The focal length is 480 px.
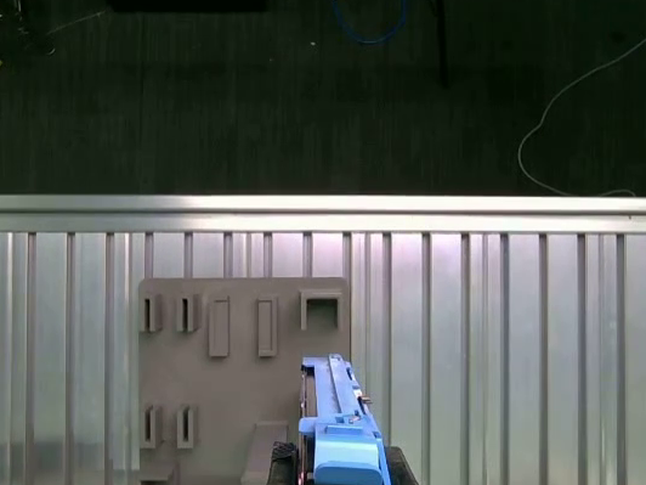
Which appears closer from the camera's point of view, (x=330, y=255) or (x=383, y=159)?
(x=330, y=255)

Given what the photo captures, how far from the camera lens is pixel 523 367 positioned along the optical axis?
485 millimetres

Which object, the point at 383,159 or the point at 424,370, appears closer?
the point at 424,370

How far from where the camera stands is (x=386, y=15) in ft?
4.439

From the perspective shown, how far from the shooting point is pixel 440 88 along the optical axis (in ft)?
4.415

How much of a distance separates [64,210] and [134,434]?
0.235 m

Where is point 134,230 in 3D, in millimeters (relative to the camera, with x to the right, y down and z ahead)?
(-189, -12, 475)

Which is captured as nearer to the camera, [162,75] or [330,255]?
[330,255]

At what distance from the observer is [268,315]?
461 mm

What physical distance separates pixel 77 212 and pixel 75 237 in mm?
26

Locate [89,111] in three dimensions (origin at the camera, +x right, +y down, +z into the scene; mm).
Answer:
(-645, -361, 1311)

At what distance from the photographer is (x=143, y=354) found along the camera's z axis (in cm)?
46.3

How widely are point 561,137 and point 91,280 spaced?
50.98 inches

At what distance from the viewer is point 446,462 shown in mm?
476

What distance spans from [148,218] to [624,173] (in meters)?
1.353

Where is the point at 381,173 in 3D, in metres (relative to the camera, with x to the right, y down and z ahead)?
(0.160, -0.188, 1.329)

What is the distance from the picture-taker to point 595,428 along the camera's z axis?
1.589 feet

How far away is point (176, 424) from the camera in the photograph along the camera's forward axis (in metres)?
0.457

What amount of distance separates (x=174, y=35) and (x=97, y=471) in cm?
119.6

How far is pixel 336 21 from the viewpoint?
1.348 metres

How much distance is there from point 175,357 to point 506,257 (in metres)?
0.347
